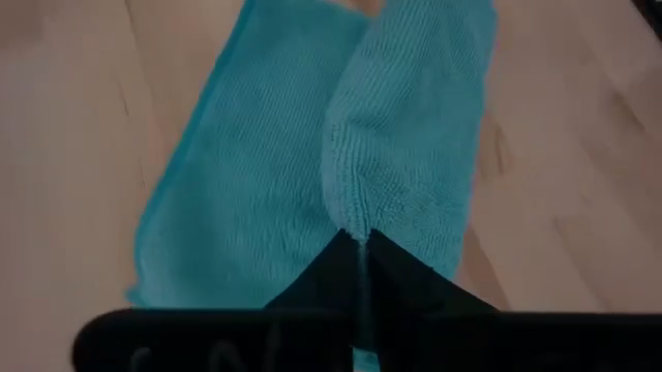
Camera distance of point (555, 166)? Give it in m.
0.191 meters
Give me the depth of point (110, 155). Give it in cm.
16.5 centimeters
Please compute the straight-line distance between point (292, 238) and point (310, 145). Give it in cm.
4.9 centimeters
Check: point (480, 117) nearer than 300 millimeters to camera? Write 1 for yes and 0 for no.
1
